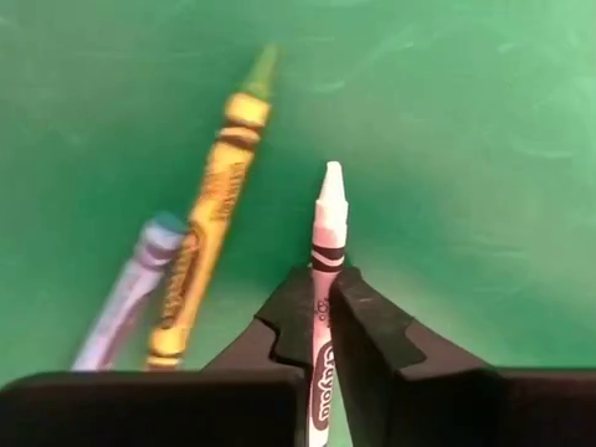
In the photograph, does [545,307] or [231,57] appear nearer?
[231,57]

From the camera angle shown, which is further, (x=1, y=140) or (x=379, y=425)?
(x=1, y=140)

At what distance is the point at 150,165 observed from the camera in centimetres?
9.5

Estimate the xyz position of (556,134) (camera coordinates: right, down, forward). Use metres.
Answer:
(0.071, -0.024, 0.110)

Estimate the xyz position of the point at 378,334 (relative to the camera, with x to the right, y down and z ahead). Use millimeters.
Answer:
(14, 19, 70)

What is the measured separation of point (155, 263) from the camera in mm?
96

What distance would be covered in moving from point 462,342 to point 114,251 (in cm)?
10.3

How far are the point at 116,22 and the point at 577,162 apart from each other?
124 millimetres

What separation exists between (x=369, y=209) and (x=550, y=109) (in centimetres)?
5.6

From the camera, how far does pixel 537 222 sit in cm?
11.6

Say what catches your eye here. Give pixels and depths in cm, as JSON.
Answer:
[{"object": "yellow-green crayon", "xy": [211, 236], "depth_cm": 9.6}, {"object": "white crayon", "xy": [324, 236], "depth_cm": 9.8}, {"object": "pale blue crayon", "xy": [127, 298], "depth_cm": 9.7}]

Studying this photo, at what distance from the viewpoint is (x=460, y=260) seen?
11.6 cm

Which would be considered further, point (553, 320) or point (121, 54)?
point (553, 320)

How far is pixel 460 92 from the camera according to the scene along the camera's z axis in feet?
0.337

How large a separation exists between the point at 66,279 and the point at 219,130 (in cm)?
5.3

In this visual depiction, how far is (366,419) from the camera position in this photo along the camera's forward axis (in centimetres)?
7.4

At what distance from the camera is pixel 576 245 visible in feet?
0.396

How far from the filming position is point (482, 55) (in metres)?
0.101
